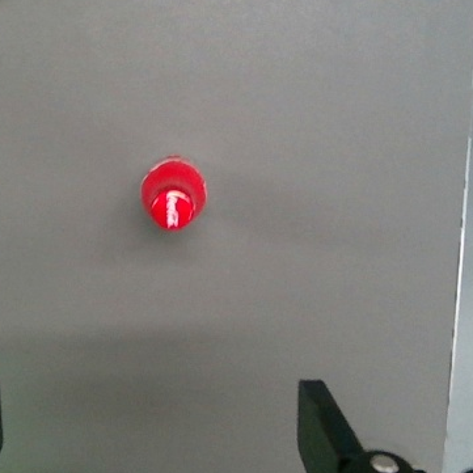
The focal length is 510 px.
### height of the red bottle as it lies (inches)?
around 7.4 inches

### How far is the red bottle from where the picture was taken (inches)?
around 13.0 inches

